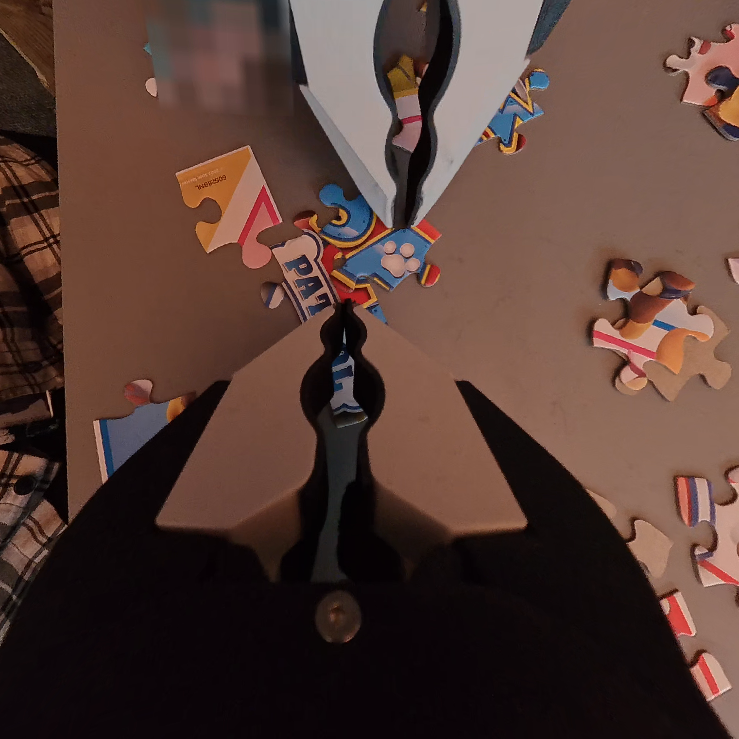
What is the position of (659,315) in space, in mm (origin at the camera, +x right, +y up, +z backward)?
(113, 23, -161)

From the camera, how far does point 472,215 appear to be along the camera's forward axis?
0.16m

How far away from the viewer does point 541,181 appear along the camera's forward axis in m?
0.17

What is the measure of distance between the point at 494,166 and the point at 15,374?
0.27 meters

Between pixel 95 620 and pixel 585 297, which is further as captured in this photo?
pixel 585 297

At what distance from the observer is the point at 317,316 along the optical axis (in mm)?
121

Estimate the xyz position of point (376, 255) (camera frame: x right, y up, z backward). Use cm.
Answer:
(0.2, 4.8, -15.8)

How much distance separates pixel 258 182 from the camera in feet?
0.52

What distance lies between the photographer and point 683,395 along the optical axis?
16.2 centimetres

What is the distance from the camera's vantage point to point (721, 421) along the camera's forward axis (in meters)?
0.16

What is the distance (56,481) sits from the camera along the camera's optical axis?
0.25 m

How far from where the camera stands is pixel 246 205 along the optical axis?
156 mm

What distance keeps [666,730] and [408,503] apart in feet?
0.12

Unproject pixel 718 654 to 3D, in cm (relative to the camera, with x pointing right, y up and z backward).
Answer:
(12.1, -9.8, -15.3)

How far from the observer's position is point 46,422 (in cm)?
24.4

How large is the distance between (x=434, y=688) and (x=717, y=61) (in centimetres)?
25.8

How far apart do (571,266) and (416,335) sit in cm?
7.0

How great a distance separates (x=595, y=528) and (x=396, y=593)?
0.119 ft

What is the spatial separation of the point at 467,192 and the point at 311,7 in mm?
95
